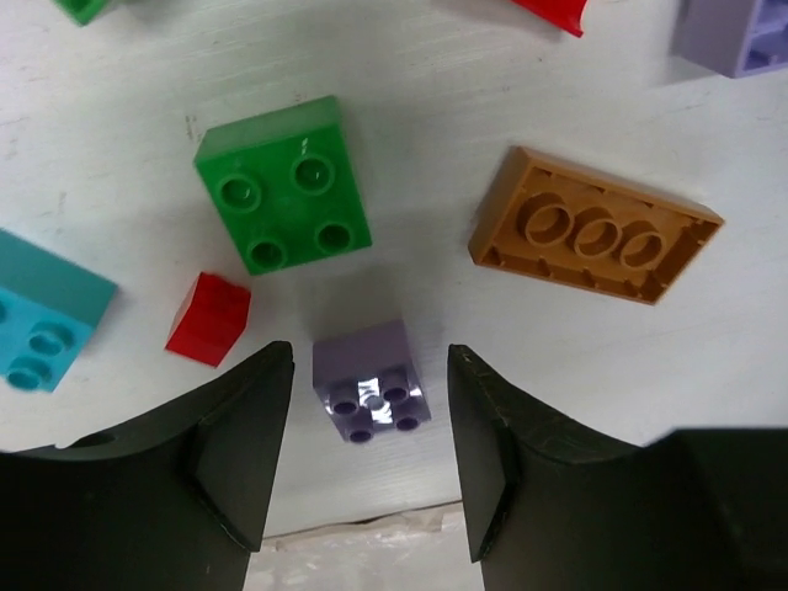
If the robot turns its camera a little to the right, does the red lego @ (x=209, y=325) move toward the middle of the view? -> No
If the image were mirrored left-to-right, which side would the lilac plastic brick @ (x=365, y=381) be on relative to the red lego @ (x=209, y=325), left or right? -> Left
